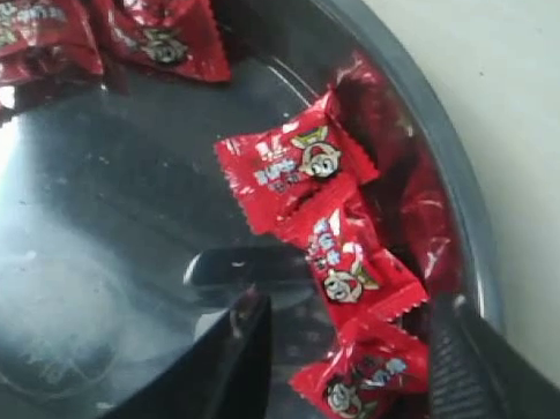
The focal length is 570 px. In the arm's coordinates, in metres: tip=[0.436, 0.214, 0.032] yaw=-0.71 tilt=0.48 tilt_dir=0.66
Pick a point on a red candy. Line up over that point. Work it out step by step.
Red candy: at (365, 381)
Spot straight below the gripper: (339, 313)
Error right in the image ≈ 0.007 m
Error up in the image ≈ -0.017 m
Image right, in the arm's axes = (cos(yaw), sin(yaw)) = (cos(-0.71), sin(-0.71)) = (0.758, -0.652)
Image up, in the arm's axes = (-sin(yaw), cos(yaw)) = (0.652, 0.758)
Move = error right * image right + error up * image up = 0.007 * (0.758, -0.652) + (-0.017) * (0.652, 0.758) = (-0.006, -0.017) m
New position = tip + move = (0.436, 0.214) + (-0.006, -0.017) = (0.430, 0.197) m
Length of the move = sqrt((-0.006)^2 + (-0.017)^2) = 0.018 m
Lined up to begin with (within 0.02 m)? 0.018 < 0.02, so yes
